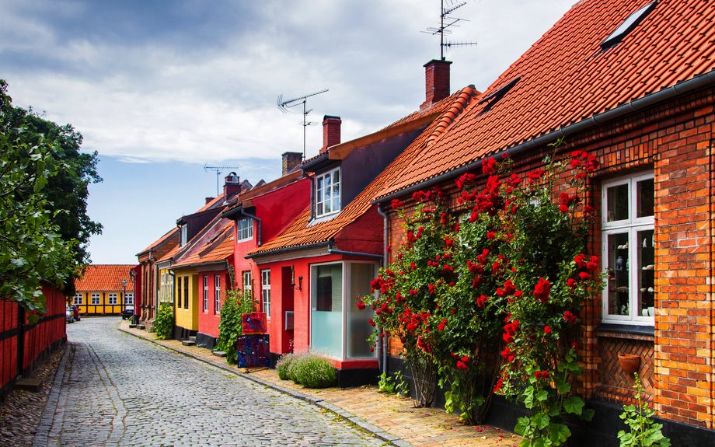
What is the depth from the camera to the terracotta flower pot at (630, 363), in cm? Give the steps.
Edges: (618, 360), (640, 360)
Actual span across the view ≈ 22.5 cm
Span in pixels = 640 - 618 = 22 px
Focal length ≈ 610 px
Depth = focal length * actual span / span in pixels = 610 * 22.5 / 22 = 623.9 cm
